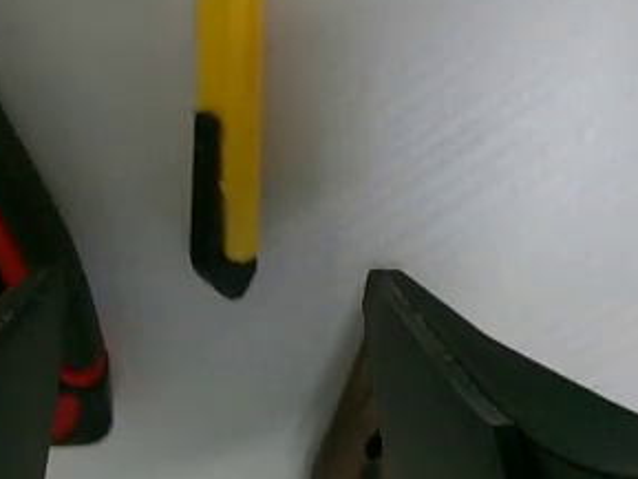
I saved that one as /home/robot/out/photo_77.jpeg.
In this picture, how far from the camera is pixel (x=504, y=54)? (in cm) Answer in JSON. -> {"estimate_cm": 16.1}
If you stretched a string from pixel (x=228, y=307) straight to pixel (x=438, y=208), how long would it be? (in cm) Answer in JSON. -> {"estimate_cm": 4.7}
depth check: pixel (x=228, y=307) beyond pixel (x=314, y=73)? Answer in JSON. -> {"estimate": true}
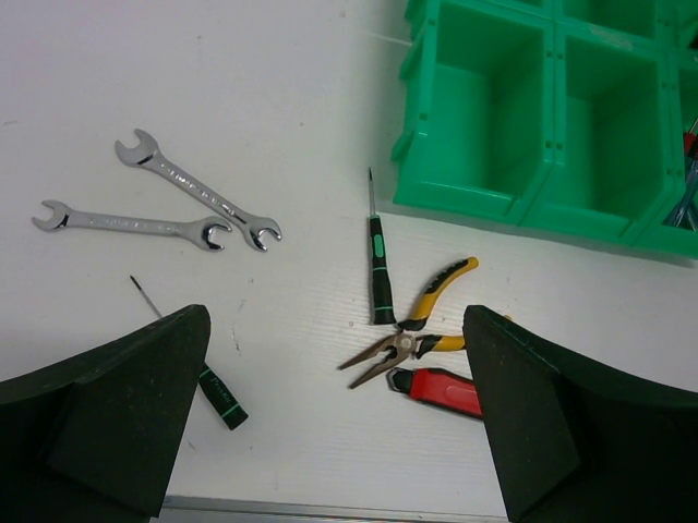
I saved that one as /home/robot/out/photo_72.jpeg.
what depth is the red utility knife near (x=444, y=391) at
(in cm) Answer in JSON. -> {"estimate_cm": 35.2}
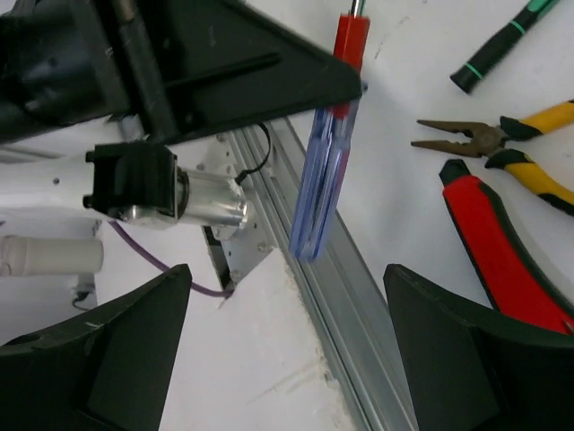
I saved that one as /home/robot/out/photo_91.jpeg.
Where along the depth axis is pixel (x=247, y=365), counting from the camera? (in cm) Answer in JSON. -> {"estimate_cm": 40.8}
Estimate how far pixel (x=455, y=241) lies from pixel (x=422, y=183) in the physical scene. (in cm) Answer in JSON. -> {"estimate_cm": 5.1}
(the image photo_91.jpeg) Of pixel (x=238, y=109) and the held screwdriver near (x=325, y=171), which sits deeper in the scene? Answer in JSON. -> {"estimate": "held screwdriver near (x=325, y=171)"}
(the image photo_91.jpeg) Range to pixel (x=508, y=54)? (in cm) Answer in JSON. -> {"estimate_cm": 24.0}
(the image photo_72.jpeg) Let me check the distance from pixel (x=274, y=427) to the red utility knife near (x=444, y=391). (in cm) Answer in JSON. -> {"estimate_cm": 14.1}
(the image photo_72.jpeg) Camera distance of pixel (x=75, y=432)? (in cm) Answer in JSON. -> {"estimate_cm": 7.8}
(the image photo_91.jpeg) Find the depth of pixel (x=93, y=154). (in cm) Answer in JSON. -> {"estimate_cm": 32.8}
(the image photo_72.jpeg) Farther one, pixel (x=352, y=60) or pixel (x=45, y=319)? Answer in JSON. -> {"estimate": "pixel (x=352, y=60)"}
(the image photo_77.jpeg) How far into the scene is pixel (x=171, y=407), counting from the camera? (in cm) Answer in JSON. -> {"estimate_cm": 19.3}
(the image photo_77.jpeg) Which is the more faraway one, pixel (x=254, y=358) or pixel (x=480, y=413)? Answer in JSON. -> {"estimate": "pixel (x=254, y=358)"}
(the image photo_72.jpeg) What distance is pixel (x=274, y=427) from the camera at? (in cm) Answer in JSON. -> {"estimate_cm": 33.6}
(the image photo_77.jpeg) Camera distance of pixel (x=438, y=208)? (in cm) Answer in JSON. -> {"estimate_cm": 17.5}
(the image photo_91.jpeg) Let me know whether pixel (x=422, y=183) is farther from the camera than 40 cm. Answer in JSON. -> {"estimate": false}
